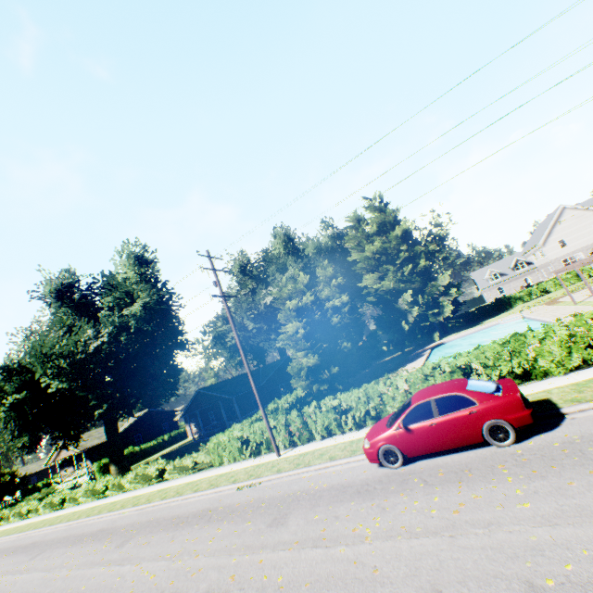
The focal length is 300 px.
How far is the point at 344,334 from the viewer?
122 feet

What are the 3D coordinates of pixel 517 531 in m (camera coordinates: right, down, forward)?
(3.66, 3.89, 4.91)

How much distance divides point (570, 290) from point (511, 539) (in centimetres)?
4370

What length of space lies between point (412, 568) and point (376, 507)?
7.51 feet

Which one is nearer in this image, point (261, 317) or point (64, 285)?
point (64, 285)

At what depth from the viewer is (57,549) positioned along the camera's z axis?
1475 cm

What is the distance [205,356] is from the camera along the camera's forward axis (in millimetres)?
79312

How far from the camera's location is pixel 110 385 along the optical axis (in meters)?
29.8

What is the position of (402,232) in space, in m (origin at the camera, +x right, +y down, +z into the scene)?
(15.93, -9.67, 44.53)

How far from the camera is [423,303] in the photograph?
140 feet

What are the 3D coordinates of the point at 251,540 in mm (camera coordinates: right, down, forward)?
(-1223, 6645, 8070)

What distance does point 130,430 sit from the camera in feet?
152

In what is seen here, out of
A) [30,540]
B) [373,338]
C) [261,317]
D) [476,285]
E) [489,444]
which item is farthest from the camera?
[476,285]

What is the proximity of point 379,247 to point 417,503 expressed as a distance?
40791 millimetres

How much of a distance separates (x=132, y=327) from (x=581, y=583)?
29666mm

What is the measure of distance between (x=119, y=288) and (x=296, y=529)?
96.9 feet

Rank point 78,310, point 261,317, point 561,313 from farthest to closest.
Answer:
point 261,317 > point 78,310 > point 561,313

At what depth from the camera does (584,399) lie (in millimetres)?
8141

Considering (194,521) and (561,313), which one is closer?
(194,521)

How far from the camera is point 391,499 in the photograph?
7.30m

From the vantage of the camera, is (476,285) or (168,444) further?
(476,285)

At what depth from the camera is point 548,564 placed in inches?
164

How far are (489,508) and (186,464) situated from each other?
1884cm
